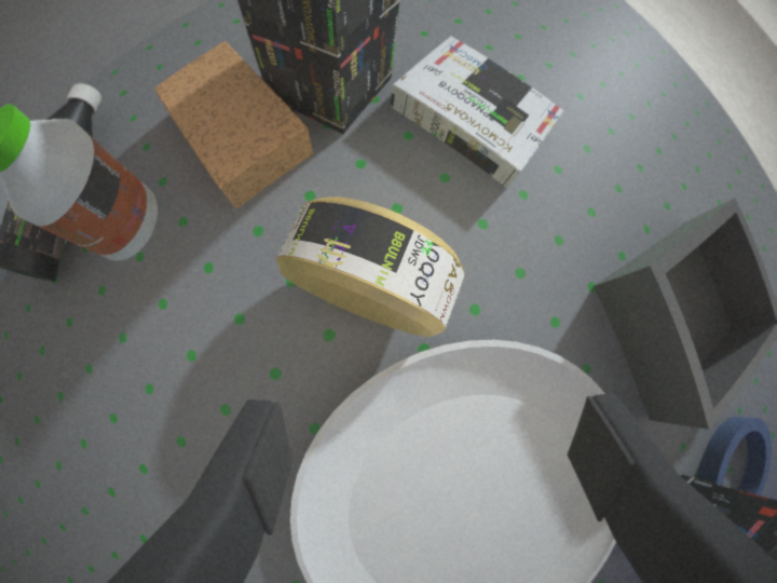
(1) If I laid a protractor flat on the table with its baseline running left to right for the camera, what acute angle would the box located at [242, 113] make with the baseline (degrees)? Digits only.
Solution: 50
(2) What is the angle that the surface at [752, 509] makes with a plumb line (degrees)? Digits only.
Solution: 0
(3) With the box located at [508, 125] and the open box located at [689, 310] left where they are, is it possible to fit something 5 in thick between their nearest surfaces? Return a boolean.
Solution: false
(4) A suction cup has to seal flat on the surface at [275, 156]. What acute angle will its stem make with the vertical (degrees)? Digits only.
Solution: 89
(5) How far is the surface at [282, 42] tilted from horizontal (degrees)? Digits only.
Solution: 90
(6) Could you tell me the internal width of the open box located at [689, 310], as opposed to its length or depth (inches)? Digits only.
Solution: 4
